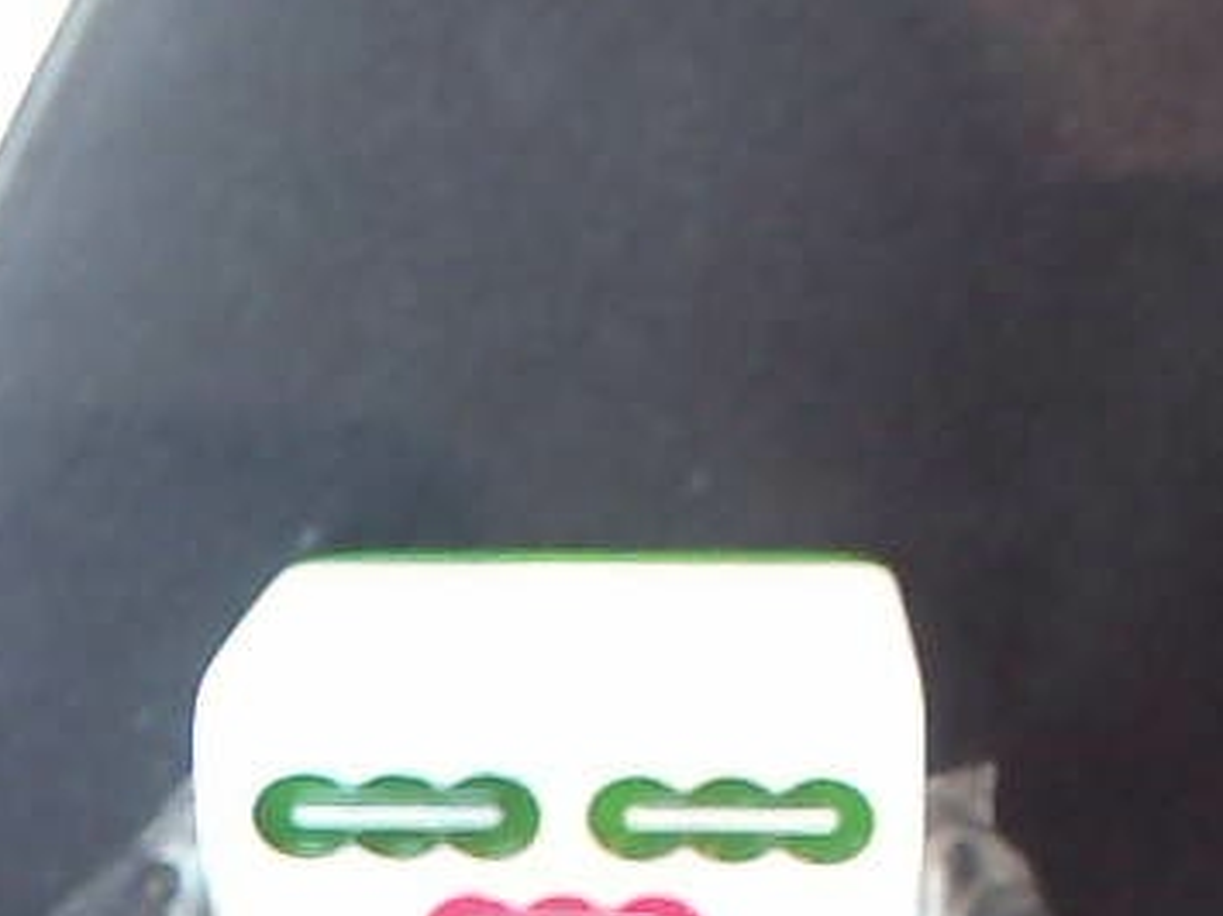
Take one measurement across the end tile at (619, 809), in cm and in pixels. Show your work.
True size ≈ 4.3 cm
Edge pixels: (198, 809), (921, 809)
Size in pixels = 921 - 198 = 723 px
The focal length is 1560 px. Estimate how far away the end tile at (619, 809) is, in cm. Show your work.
Depth = focal length * true size / size in pixels = 1560 * 4.3 / 723 = 9.3 cm
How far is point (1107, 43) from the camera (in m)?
0.105
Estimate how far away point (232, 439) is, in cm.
11.2
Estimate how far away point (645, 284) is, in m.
0.109
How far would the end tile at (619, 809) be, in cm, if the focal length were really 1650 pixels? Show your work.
Depth = focal length * true size / size in pixels = 1650 * 4.3 / 723 = 9.8 cm
